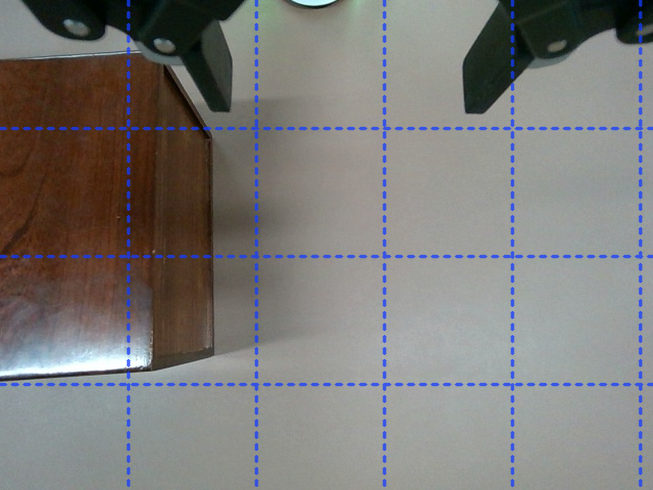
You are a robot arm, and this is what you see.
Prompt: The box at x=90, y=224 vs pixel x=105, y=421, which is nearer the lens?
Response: The box at x=90, y=224 is closest.

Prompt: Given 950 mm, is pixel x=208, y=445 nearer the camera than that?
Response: Yes.

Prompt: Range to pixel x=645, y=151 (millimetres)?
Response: 641 mm or so.

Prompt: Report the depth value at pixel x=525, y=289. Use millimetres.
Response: 596 mm.

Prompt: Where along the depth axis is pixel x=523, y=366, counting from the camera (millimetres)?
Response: 572 mm from the camera.

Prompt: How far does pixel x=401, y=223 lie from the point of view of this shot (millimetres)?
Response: The depth is 618 mm.

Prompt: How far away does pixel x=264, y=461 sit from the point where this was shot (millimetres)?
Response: 545 mm from the camera.

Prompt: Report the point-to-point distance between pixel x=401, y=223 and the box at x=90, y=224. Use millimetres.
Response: It's about 420 mm.

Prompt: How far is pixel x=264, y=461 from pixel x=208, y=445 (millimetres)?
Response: That's roughly 82 mm.

